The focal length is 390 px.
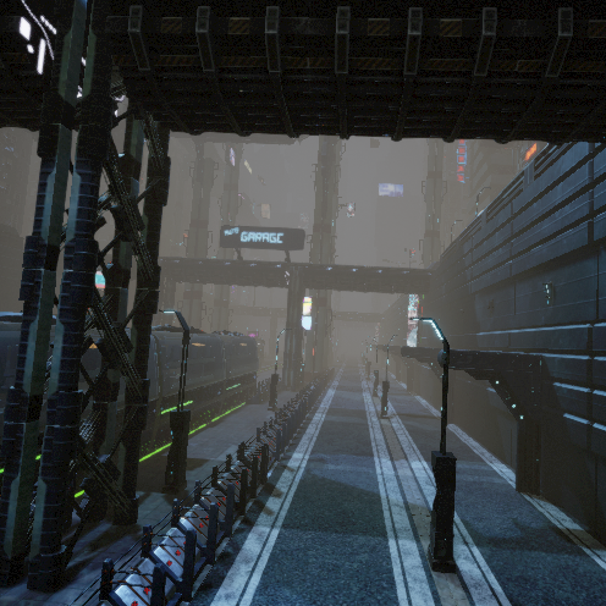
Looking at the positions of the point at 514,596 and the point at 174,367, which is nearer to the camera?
the point at 514,596

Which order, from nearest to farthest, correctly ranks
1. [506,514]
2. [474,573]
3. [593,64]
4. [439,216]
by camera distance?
[593,64]
[474,573]
[506,514]
[439,216]

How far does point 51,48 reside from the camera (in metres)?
9.21

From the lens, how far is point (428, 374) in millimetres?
34599

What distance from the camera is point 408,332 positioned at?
50513 mm

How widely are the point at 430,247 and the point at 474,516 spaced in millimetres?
49520

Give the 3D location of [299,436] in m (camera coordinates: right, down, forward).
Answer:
(-0.10, 6.90, 20.00)

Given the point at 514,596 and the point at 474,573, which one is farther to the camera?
the point at 474,573

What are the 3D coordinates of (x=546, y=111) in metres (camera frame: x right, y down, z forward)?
(5.28, -4.13, 8.18)

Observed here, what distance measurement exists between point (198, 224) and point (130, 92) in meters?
42.0

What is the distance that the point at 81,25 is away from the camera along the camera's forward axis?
8867 millimetres

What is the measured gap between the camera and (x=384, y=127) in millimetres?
9540

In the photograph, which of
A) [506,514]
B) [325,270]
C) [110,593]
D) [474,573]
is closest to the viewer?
[110,593]

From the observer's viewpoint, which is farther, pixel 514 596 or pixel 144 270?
pixel 144 270

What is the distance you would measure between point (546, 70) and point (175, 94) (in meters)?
7.64

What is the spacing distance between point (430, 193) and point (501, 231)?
42061 mm

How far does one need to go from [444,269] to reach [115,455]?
2566 centimetres

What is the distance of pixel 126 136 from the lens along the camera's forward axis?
11168mm

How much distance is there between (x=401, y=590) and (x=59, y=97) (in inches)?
483

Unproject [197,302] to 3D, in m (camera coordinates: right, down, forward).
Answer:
(-12.86, 0.00, 49.36)

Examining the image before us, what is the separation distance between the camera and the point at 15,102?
32.8 ft

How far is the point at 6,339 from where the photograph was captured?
1232cm

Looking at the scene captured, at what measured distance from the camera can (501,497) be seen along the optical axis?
12.7m
